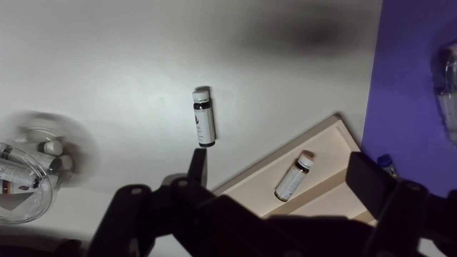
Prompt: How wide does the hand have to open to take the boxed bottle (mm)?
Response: 25 mm.

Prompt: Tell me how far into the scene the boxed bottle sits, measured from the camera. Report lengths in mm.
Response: 386 mm.

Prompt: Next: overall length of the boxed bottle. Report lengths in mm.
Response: 85 mm.

